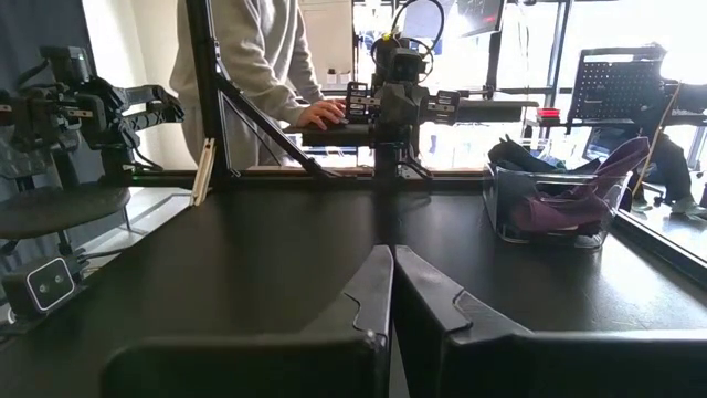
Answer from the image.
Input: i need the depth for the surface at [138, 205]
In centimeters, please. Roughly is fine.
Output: 80 centimeters
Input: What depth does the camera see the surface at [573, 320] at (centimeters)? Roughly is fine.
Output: 36 centimeters
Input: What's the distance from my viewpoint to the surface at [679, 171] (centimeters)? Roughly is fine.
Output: 271 centimeters
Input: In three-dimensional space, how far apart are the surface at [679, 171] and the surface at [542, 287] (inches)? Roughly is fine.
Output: 127 inches
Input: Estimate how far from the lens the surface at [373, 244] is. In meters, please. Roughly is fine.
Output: 0.52 meters
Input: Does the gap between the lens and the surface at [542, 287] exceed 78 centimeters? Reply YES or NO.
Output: NO
